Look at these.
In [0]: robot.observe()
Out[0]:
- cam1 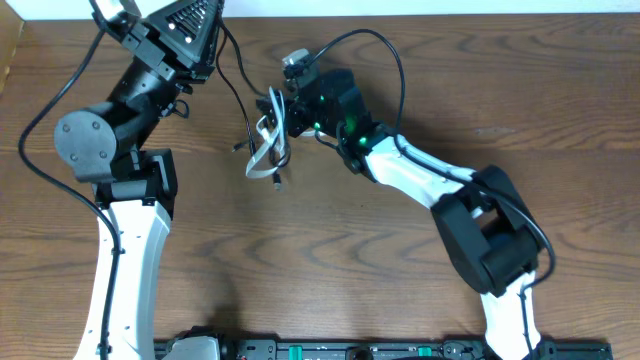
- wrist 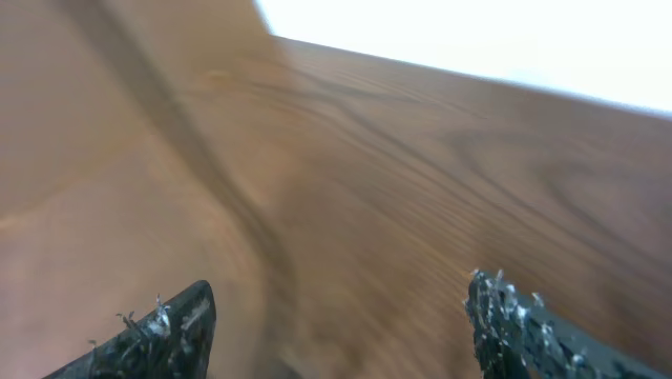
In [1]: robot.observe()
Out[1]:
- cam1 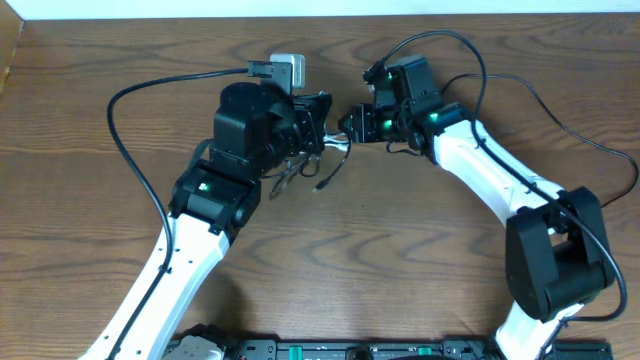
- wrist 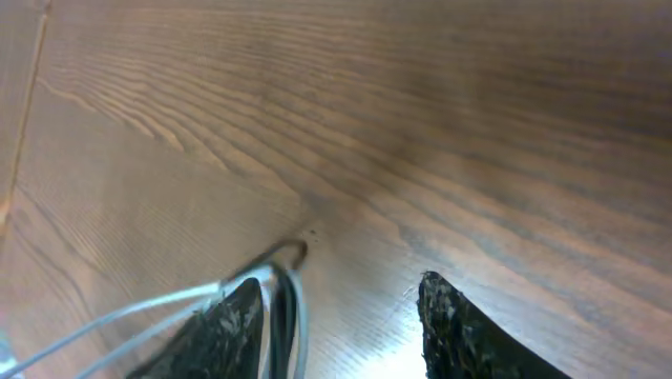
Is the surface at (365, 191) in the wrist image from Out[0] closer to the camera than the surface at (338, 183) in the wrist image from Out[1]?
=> nope
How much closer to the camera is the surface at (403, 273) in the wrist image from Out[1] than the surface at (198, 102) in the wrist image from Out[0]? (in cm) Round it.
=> 41 centimeters
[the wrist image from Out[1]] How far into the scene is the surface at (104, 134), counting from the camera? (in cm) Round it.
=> 44 centimeters
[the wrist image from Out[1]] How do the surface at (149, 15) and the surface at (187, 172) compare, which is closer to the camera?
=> the surface at (187, 172)
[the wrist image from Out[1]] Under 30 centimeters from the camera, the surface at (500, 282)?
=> yep
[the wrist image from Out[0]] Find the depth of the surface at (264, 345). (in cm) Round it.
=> 26 centimeters
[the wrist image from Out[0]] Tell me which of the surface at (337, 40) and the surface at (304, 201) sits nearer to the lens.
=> the surface at (304, 201)
